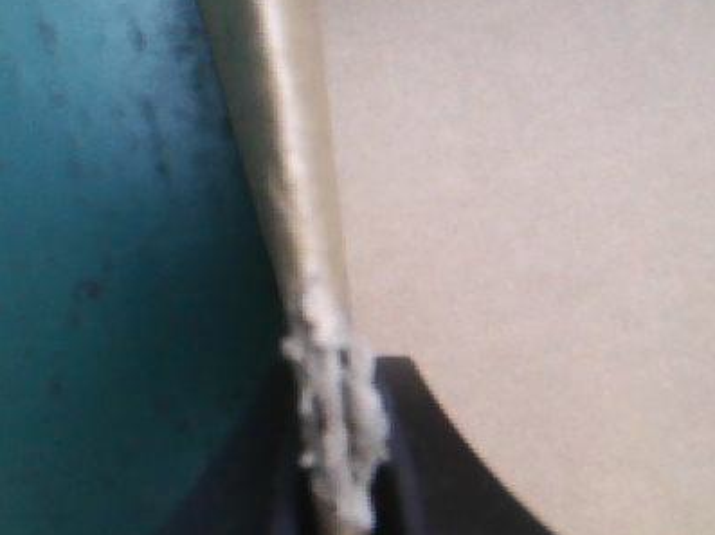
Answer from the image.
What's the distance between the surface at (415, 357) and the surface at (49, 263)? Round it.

Around 0.07 m

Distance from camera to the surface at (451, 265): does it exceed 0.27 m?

No

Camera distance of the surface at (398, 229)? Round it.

Around 0.18 m

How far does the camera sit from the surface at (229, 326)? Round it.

Around 0.18 m

